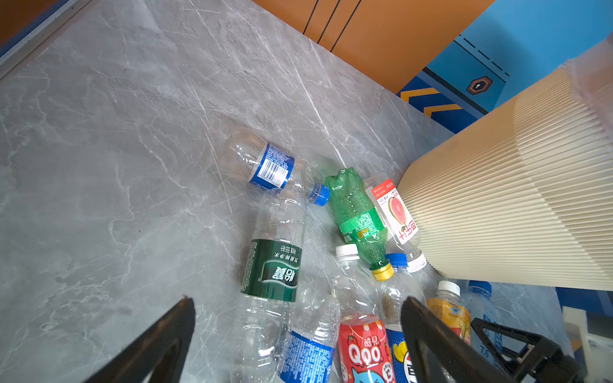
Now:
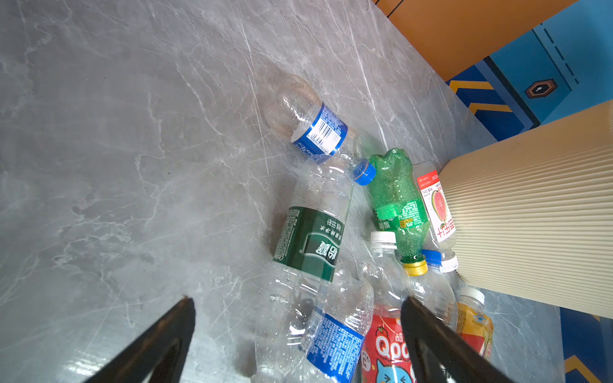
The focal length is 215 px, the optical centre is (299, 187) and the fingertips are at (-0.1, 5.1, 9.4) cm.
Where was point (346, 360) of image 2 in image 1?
[315, 373]
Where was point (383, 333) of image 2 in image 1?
[353, 341]
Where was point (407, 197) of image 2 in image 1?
[360, 210]
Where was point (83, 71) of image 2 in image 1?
[57, 160]
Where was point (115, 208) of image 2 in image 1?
[93, 272]
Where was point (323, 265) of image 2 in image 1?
[282, 288]
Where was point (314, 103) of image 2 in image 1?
[259, 146]
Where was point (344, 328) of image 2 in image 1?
[311, 342]
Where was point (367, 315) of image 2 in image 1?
[331, 326]
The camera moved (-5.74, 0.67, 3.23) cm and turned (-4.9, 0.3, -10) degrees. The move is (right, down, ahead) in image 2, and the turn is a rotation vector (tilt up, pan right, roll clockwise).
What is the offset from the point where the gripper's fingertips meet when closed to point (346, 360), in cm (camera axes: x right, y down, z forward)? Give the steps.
Same point in image 1: (315, 373)
Lens distortion: small
With the camera's turn undone = (315, 373) rotated by (4.9, -0.3, 10) degrees = (284, 343)
Shift in x = 284 - 346 = -62 px
Pixels from centre = 284 - 299 = -15 px
Depth = (focal length * move right - pixels from centre * move ahead) / shift = (215 * (-5.74) - (-15) * 3.23) / (-62) = (-1234.1 - (-48.45)) / (-62) = -1185.65 / (-62) = 19.1 cm
Right of the camera ≈ 4.2 cm
Down from the camera ≈ 14.4 cm
Offset = (right, down, depth) - fingertips = (4.2, 14.4, 19.1) - (-0.1, 5.1, 9.4) = (4.3, 9.3, 9.7) cm
Is that point where the fingertips would close? no
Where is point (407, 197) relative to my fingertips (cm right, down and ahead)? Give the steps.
Same point in image 1: (360, 210)
Lens distortion: small
With the camera's turn undone = (360, 210) rotated by (4.9, -0.3, 10) degrees = (355, 202)
Shift in x = 355 - 407 = -52 px
Pixels from centre = 355 - 299 = 56 px
Depth = (focal length * move right - pixels from centre * move ahead) / shift = (215 * (-5.74) - 56 * 3.23) / (-52) = (-1234.1 - 180.88) / (-52) = -1414.98 / (-52) = 27.2 cm
Right of the camera ≈ 13.8 cm
Down from the camera ≈ 1.1 cm
Offset = (right, down, depth) - fingertips = (13.8, 1.1, 27.2) - (-0.1, 5.1, 9.4) = (13.9, -4.0, 17.8) cm
Is that point where the fingertips would close? no
